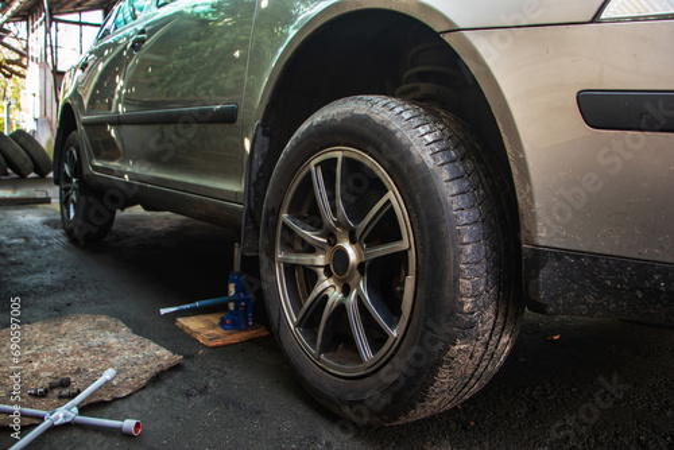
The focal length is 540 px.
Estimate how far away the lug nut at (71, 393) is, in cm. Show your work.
Edge pixels: (57, 395), (82, 391)
Real size ≈ 7.9 cm
Size in pixels = √((82 - 57)² + (395 - 391)²) = 25 px
Depth = focal length × real size / size in pixels = 540 × 7.9 / 25 = 170.6 cm
